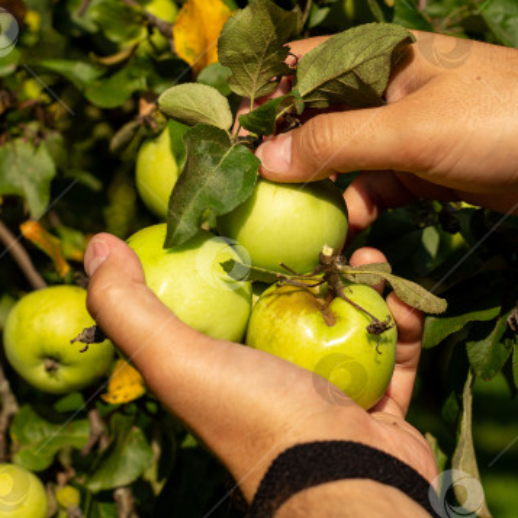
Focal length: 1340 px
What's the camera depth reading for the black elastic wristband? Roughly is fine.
Around 21 in.
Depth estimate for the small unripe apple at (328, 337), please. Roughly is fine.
Around 22 in.
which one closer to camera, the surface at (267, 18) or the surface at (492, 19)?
The surface at (267, 18).
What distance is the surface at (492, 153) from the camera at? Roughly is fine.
Around 24 in.
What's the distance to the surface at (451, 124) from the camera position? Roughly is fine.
Around 24 in.
